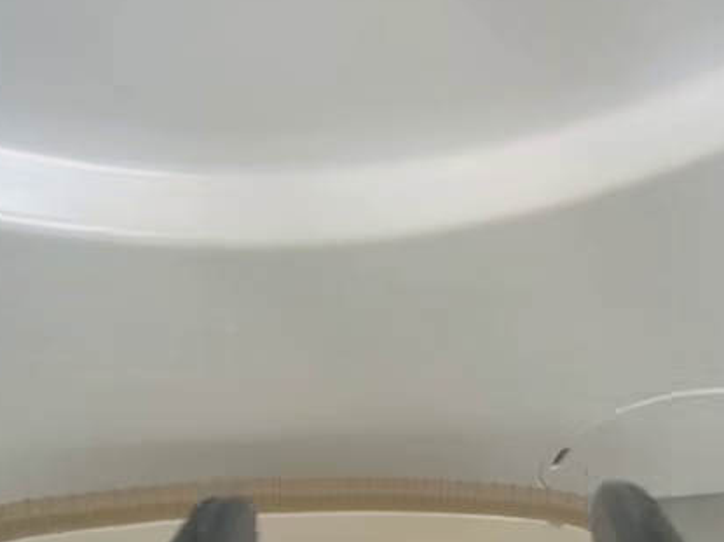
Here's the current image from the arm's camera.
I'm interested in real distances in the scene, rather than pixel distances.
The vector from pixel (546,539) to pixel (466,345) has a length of 7.6 cm.
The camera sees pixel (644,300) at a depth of 27.6 cm.
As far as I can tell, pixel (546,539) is 29.0 cm from the camera.
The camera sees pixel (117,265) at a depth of 22.7 cm.
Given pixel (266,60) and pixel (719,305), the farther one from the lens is pixel (719,305).
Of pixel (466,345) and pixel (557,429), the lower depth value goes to pixel (466,345).
